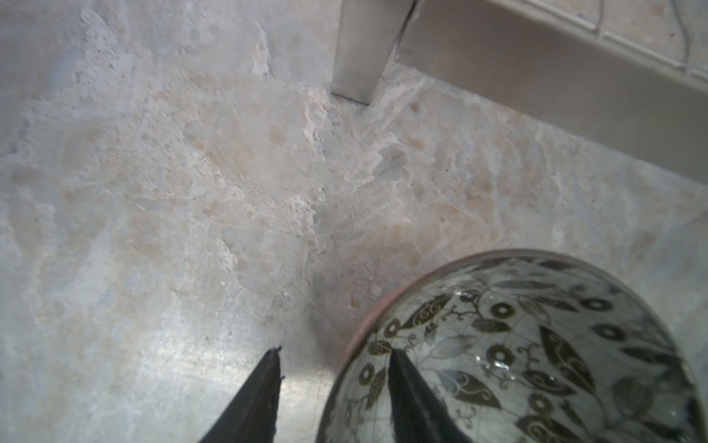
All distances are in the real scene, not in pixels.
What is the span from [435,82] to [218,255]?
136 millimetres

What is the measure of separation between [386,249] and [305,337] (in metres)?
0.06

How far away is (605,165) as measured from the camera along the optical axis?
13.5 centimetres

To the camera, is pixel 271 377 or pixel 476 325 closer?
pixel 271 377

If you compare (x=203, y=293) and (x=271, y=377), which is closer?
(x=271, y=377)

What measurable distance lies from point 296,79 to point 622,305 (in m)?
0.15

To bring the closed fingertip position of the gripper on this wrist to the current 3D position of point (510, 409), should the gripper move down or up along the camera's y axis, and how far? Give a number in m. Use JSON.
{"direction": "down", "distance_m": 0.031}

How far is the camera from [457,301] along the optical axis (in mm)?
111

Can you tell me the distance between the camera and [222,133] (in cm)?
12.0

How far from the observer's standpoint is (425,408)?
0.210ft

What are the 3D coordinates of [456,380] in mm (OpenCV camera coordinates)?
(59, 72, 119)

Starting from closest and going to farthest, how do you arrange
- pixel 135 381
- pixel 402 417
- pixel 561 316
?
pixel 402 417 → pixel 561 316 → pixel 135 381

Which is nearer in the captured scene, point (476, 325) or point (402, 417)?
point (402, 417)

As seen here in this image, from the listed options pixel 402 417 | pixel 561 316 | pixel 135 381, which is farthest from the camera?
pixel 135 381

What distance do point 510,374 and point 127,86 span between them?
0.22 metres

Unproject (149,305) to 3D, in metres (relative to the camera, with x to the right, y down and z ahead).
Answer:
(-0.086, 0.037, 0.116)

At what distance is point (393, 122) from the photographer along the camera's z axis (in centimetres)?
12.6

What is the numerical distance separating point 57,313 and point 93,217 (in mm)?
44

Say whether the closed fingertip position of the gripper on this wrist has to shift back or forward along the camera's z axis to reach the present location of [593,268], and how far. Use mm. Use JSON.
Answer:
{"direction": "back", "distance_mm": 22}

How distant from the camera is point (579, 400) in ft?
0.32

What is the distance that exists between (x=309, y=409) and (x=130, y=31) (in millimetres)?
190

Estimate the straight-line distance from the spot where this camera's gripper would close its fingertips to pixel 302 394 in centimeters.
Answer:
4.1

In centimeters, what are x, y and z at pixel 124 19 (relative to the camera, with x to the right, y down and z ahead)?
(-9.9, -9.0, 11.7)

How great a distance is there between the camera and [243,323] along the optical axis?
0.12 m

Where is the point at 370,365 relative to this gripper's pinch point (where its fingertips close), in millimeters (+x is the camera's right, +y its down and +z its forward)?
(16, 8, 12)

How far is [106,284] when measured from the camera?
0.12 meters

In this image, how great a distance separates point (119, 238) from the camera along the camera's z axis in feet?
0.38
